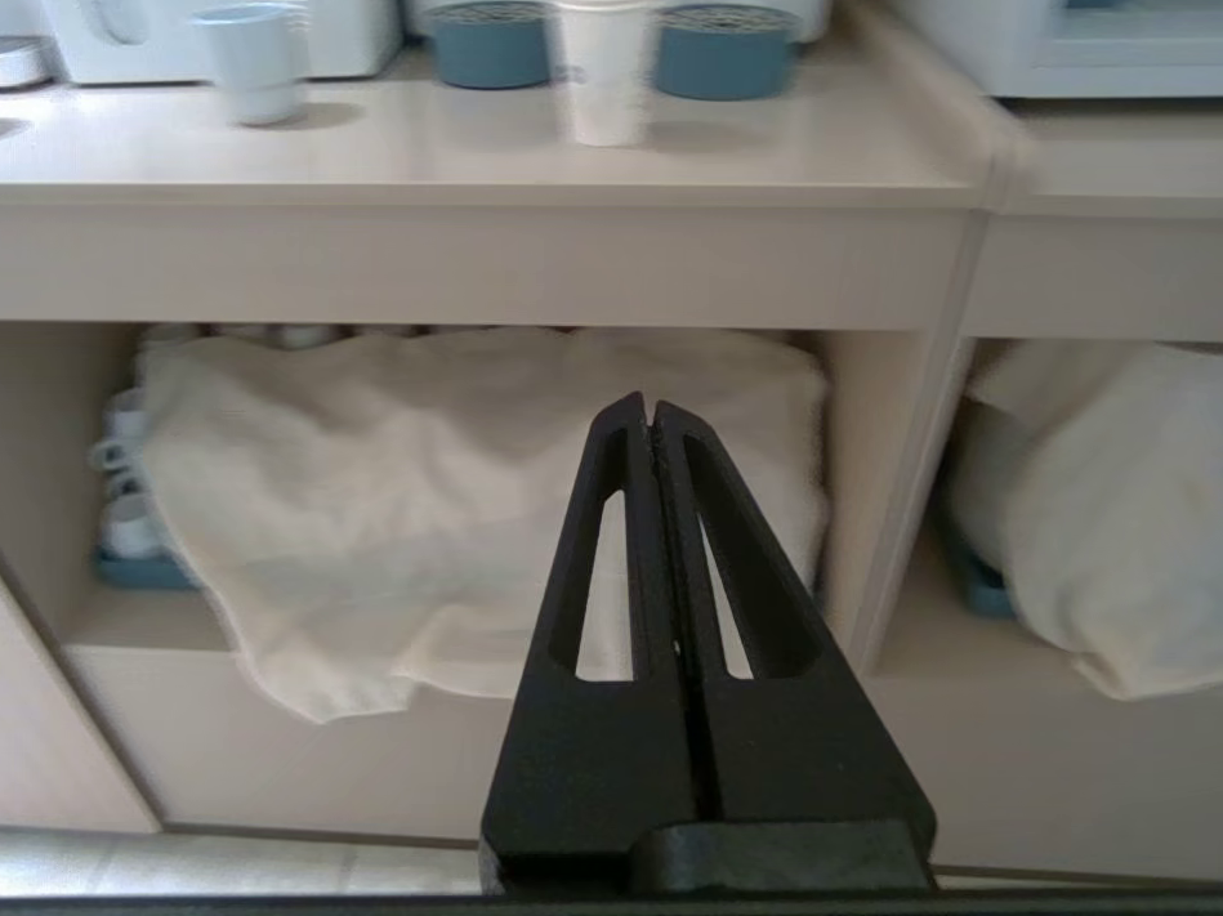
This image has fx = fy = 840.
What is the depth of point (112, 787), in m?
1.016
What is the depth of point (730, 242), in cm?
54.9
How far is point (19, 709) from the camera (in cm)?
92.3
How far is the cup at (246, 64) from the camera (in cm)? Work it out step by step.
Physical size: about 7.3 cm
Edges: (210, 76), (304, 46)
Size in the image = sqrt((304 - 210)^2 + (76 - 46)^2) = 99 px
Distance from the camera = focal length * physical size / size in the image = 840 * 7.3 / 99 = 61.9 cm
